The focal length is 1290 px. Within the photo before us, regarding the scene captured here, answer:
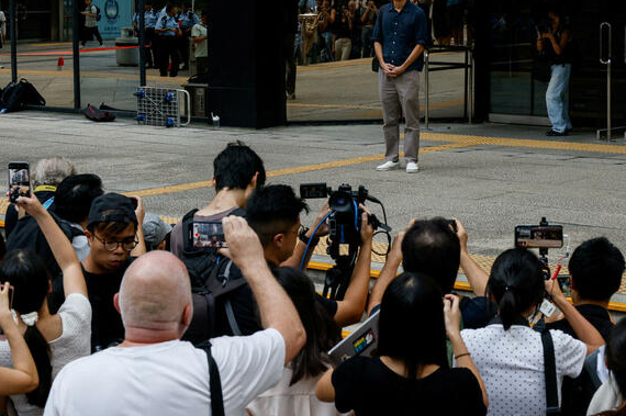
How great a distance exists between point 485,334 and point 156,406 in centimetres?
135

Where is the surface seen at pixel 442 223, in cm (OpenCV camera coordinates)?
(47, 6, 473)

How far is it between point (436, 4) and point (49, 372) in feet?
48.1

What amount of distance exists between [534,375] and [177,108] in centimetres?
1486

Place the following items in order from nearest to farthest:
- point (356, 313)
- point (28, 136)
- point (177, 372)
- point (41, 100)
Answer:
1. point (177, 372)
2. point (356, 313)
3. point (28, 136)
4. point (41, 100)

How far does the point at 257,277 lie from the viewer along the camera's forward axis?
145 inches

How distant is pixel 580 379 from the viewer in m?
4.21

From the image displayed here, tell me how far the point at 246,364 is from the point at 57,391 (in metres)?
0.48

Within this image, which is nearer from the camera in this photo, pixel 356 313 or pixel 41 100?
pixel 356 313

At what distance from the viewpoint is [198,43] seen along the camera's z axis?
18692mm

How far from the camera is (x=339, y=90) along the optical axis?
19.7 meters

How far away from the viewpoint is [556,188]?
1235cm

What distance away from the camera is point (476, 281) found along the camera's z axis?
196 inches

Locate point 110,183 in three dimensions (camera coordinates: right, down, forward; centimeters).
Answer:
(-204, -25, 1306)

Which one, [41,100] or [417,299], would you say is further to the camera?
[41,100]

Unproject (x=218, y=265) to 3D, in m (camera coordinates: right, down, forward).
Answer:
(-0.33, 0.20, 4.54)

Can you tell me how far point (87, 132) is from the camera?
58.7 ft

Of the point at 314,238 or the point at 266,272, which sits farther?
the point at 314,238

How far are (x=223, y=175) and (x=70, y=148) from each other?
35.1ft

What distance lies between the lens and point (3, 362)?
4.35 metres

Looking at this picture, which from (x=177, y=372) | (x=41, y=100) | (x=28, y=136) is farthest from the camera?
(x=41, y=100)

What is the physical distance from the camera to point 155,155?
1529 centimetres

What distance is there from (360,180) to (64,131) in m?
6.46
